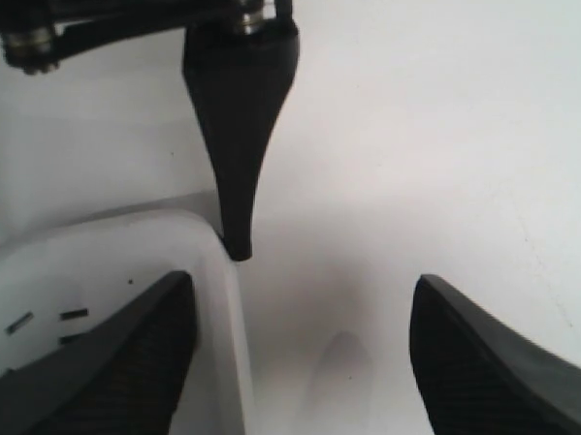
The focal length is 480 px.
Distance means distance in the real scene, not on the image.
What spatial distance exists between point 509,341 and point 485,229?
0.200 feet

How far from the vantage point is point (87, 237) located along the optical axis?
0.391 ft

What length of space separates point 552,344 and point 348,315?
0.182 feet

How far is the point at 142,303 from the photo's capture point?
3.89 inches

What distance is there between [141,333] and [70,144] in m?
0.088

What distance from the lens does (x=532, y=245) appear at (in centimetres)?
13.9

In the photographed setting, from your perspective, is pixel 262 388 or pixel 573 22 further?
pixel 573 22

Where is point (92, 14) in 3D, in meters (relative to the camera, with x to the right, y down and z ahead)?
(-0.032, -0.033, 0.077)

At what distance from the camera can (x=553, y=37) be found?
0.513 ft

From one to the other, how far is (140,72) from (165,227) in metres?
0.065

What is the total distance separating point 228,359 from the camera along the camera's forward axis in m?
0.115

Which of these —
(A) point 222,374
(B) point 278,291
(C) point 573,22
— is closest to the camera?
(A) point 222,374

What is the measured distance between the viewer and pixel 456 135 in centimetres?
14.8

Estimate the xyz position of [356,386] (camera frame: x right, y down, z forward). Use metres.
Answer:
(0.018, 0.045, 0.131)

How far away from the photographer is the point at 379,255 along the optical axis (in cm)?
13.9

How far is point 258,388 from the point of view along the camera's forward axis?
0.429 feet

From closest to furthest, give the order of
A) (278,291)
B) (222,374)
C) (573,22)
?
1. (222,374)
2. (278,291)
3. (573,22)

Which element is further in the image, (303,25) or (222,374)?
(303,25)

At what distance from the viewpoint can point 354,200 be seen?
0.471ft

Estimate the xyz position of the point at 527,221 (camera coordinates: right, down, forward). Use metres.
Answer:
(0.069, 0.001, 0.140)

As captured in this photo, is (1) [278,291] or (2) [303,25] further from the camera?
(2) [303,25]

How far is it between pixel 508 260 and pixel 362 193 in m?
0.046
